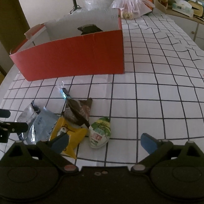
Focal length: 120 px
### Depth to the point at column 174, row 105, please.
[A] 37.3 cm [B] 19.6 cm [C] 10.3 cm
[B]

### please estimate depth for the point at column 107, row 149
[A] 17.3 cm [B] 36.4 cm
[A]

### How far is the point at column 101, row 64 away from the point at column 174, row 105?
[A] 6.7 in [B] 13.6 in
[A]

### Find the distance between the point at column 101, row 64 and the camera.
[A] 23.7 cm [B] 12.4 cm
[A]

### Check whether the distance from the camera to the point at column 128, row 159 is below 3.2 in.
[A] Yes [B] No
[B]

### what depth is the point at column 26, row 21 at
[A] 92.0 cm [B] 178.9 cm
[B]

